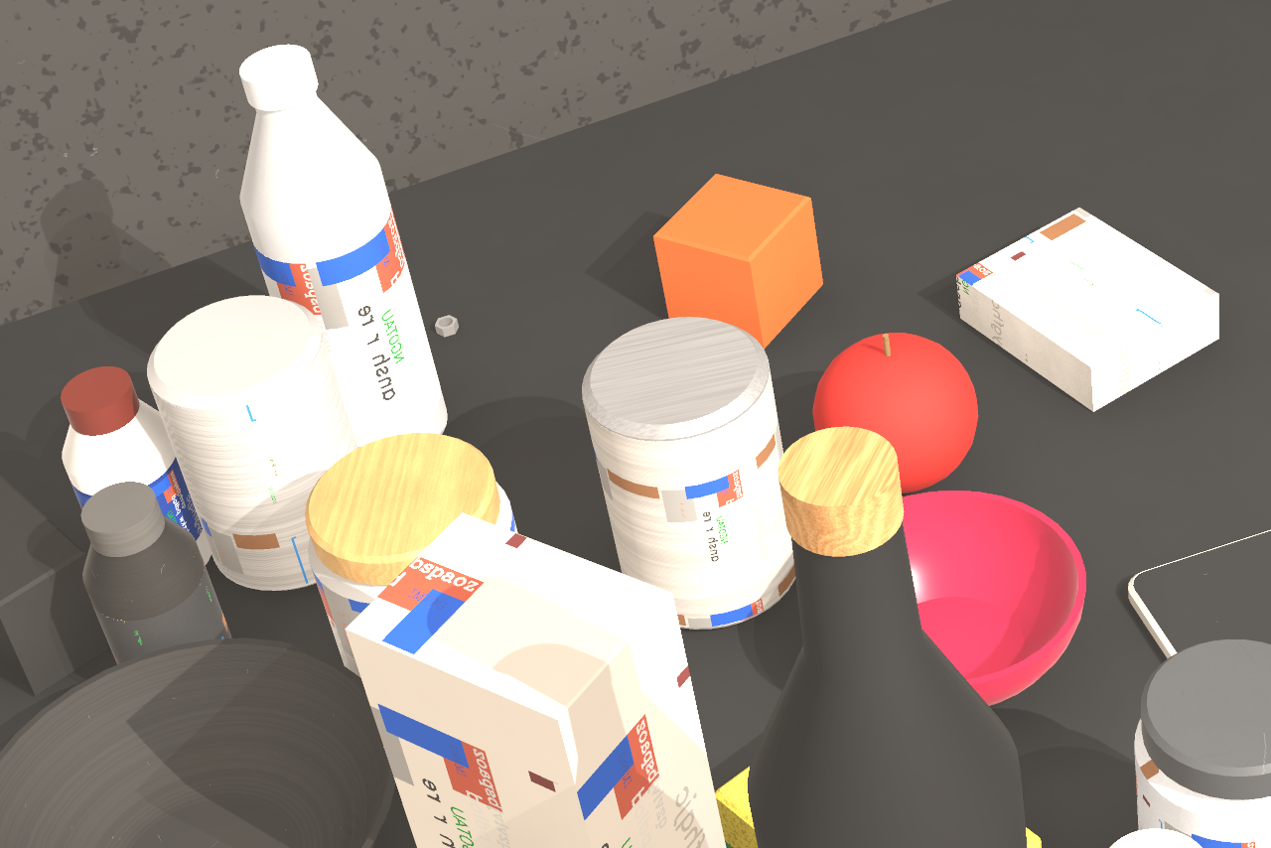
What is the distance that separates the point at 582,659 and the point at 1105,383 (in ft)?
1.25

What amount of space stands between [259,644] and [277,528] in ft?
0.25

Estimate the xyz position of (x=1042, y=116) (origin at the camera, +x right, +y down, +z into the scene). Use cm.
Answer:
(20.5, -15.5, 126.0)

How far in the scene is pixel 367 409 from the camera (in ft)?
3.63

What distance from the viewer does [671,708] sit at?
81.7cm

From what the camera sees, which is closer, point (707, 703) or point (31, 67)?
point (707, 703)

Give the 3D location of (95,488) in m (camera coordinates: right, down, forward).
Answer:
(-0.227, 0.027, 1.052)

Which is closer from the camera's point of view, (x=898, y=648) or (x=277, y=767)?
(x=898, y=648)

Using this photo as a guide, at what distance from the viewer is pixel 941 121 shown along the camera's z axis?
127.1cm

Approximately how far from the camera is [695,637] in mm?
1015

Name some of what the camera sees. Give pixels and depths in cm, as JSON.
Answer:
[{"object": "bottle", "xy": [336, 247], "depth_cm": 105.3}, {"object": "nut", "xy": [446, 326], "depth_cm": 120.5}]

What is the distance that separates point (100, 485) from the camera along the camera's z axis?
1050 mm

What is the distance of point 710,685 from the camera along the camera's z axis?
993mm

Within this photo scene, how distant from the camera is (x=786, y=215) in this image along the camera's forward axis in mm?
1138

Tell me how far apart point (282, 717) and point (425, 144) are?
1.444 ft

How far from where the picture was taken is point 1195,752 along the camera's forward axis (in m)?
0.79

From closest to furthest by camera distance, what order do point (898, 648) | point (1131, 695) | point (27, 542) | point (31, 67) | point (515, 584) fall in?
point (898, 648) → point (515, 584) → point (1131, 695) → point (27, 542) → point (31, 67)

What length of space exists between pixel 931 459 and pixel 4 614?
385mm
